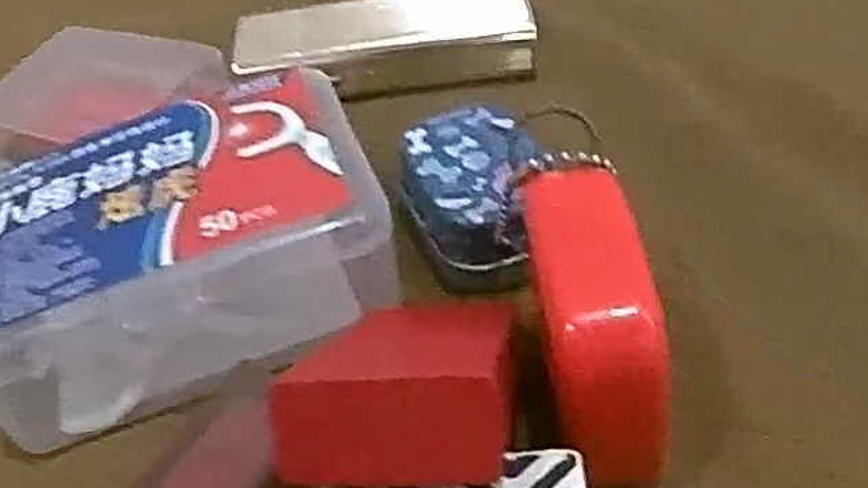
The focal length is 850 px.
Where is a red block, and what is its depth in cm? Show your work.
Position in the image: (393, 417)
Endpoints: (268, 399), (515, 393)
Size in the image = sqrt((515 - 268)^2 + (399 - 393)^2) = 247 px
True size ≈ 3.2 cm
Distance from the camera = focal length * true size / size in the image = 850 * 3.2 / 247 = 11.0 cm
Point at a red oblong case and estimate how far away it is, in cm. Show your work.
Position in the image: (595, 320)
Endpoints: (540, 338), (663, 317)
Size in the image = sqrt((663 - 540)^2 + (338 - 317)^2) = 125 px
True size ≈ 1.8 cm
Distance from the camera = focal length * true size / size in the image = 850 * 1.8 / 125 = 12.2 cm
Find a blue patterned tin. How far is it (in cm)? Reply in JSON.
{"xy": [464, 178], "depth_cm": 16.9}
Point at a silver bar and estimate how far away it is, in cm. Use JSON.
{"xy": [385, 36], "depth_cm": 21.1}
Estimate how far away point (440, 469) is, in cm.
11.2
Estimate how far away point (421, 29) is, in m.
0.212
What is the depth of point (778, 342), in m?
0.166
